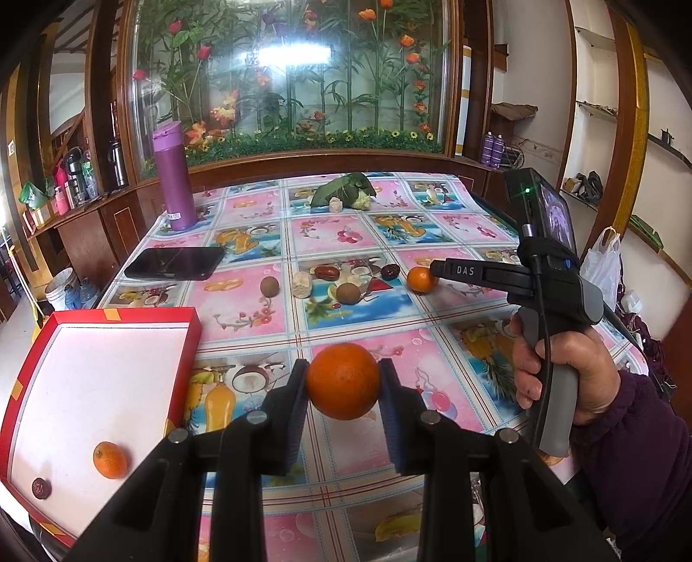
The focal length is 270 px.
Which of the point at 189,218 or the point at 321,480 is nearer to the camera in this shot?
the point at 321,480

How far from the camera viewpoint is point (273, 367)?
232 mm

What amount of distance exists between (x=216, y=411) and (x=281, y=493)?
3.50 inches

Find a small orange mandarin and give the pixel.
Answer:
(110,459)

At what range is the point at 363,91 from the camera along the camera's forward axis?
1104 millimetres

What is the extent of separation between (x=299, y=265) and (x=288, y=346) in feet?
0.46

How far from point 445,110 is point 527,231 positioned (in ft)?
5.09

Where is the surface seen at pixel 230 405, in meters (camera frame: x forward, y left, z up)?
(0.198, 0.094, -0.090)

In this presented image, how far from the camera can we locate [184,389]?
195 mm

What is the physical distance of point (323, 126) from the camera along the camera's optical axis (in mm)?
1186

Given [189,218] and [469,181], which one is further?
[469,181]

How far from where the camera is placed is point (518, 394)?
170 mm

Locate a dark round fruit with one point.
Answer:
(41, 487)

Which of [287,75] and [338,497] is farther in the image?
[287,75]

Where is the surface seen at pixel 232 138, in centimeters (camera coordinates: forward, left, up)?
(111.0, 56.8, 82.3)

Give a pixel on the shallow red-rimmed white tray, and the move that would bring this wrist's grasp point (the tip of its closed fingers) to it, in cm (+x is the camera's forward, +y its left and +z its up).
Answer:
[143,313], offset (10.6, 22.2, 1.8)

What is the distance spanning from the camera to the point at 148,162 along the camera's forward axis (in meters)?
1.03

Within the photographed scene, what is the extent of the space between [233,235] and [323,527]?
0.44 metres

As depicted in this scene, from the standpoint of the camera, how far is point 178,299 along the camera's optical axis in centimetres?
30.0

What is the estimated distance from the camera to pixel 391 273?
1.077 ft
